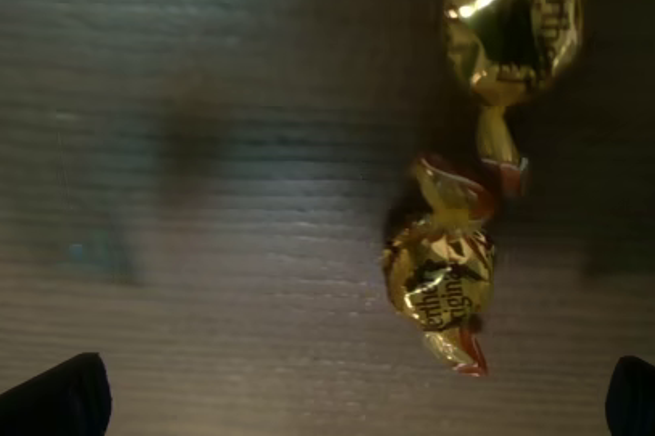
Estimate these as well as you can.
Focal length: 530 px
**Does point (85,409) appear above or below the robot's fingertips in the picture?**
below

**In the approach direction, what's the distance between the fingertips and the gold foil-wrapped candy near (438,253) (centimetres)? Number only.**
0.9

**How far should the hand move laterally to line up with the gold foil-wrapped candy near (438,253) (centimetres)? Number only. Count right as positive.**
1.4

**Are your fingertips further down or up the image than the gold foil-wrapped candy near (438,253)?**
down

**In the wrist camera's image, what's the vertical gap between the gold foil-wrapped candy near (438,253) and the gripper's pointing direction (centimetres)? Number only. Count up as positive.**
1.8

